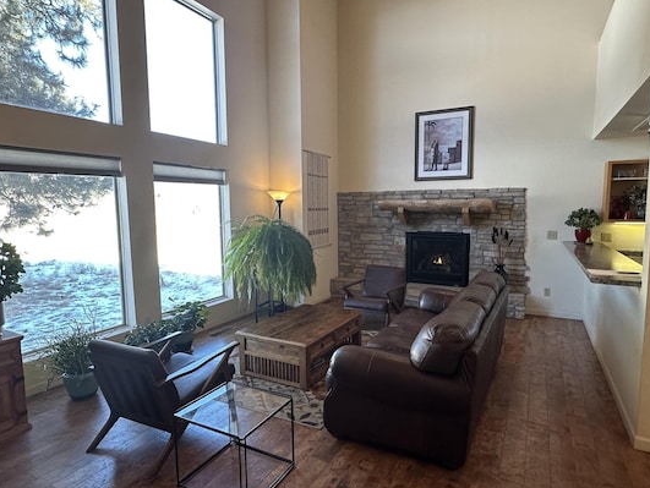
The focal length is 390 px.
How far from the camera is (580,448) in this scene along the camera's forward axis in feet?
7.84

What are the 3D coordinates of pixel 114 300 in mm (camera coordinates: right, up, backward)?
(-2121, -568, -3908)

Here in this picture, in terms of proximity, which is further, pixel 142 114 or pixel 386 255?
pixel 386 255

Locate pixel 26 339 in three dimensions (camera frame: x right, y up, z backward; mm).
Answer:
(-2478, -793, -3226)

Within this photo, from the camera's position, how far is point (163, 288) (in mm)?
4376

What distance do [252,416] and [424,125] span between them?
4957 mm

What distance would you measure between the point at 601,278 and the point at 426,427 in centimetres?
151

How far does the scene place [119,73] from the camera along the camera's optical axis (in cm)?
375

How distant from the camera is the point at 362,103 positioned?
20.5ft

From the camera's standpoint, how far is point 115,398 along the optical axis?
238 centimetres

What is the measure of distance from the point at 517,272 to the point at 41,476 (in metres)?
5.33

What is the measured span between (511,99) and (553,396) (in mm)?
3934

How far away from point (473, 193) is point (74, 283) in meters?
4.95

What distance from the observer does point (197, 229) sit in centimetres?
484

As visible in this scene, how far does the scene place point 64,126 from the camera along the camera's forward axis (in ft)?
10.9

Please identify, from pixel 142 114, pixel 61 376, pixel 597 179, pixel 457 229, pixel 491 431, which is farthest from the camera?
pixel 457 229

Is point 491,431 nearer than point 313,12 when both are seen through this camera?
Yes

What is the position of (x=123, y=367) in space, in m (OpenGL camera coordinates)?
(-1.15, -0.71, -2.22)

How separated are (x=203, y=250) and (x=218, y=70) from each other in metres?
2.34

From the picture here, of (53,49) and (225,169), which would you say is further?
(225,169)

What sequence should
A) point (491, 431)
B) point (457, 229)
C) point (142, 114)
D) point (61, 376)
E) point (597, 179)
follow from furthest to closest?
point (457, 229), point (597, 179), point (142, 114), point (61, 376), point (491, 431)

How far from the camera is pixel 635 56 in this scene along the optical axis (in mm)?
2745

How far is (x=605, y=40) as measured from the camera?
14.0 feet
